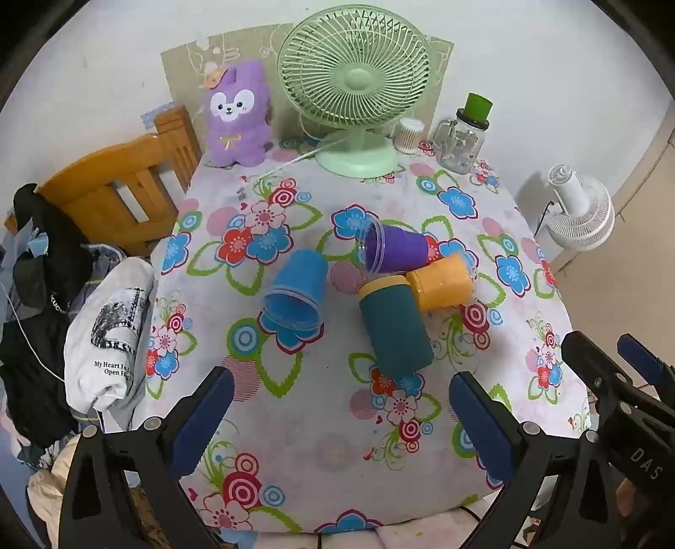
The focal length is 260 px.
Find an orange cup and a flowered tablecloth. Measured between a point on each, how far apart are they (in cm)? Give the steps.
Orange cup: at (441, 283), depth: about 30.1 cm
Flowered tablecloth: at (321, 444), depth: about 26.5 cm
Offset across the image: about 23.7 cm
Depth offset = 30.1 - 26.5 = 3.6 cm
Distance = sqrt(offset across the image^2 + depth offset^2) = sqrt(23.7^2 + 3.6^2) = 24.0 cm
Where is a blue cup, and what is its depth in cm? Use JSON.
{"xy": [298, 292], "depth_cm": 27.1}
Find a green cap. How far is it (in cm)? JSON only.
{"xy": [478, 107], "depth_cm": 35.3}
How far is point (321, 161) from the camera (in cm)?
47.3
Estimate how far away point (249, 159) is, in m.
0.454
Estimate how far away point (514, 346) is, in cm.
32.7
